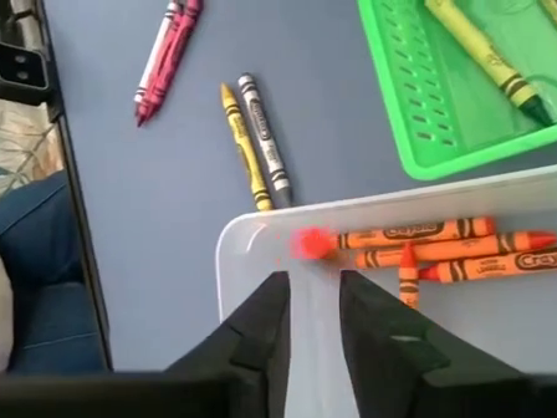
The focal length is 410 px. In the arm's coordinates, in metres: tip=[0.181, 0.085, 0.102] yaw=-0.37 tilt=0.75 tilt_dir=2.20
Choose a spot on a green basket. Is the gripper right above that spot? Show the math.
Green basket: pixel (460, 128)
Going straight down, the gripper lands at: (428, 266)
Offset right in the image ≈ 0.013 m
Offset up in the image ≈ 0.062 m
Image right, in the arm's axes = (cos(yaw), sin(yaw)) = (cos(-0.37), sin(-0.37)) = (0.932, -0.362)
Image up, in the arm's axes = (-sin(yaw), cos(yaw)) = (0.362, 0.932)
Move = offset right × image right + offset up × image up = 0.013 × (0.932, -0.362) + 0.062 × (0.362, 0.932) = (0.035, 0.053) m
New position = tip + move = (0.181, 0.085) + (0.035, 0.053) = (0.216, 0.138) m
Length of the move = √(0.035² + 0.053²) = 0.064 m
Lined up (within 0.02 m)? 0.064 ≥ 0.02, so no
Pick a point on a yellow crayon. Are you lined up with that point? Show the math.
Yellow crayon: pixel (261, 197)
Going straight down, the gripper lands at: (428, 266)
Offset right in the image ≈ -0.099 m
Offset up in the image ≈ 0.037 m
Image right, in the arm's axes = (cos(yaw), sin(yaw)) = (cos(-0.37), sin(-0.37)) = (0.932, -0.362)
Image up, in the arm's axes = (-sin(yaw), cos(yaw)) = (0.362, 0.932)
Move = offset right × image right + offset up × image up = -0.099 × (0.932, -0.362) + 0.037 × (0.362, 0.932) = (-0.079, 0.070) m
New position = tip + move = (0.181, 0.085) + (-0.079, 0.070) = (0.102, 0.155) m
Length of the move = √((-0.079)² + 0.070²) = 0.106 m
Lined up (within 0.02 m)? 0.106 ≥ 0.02, so no
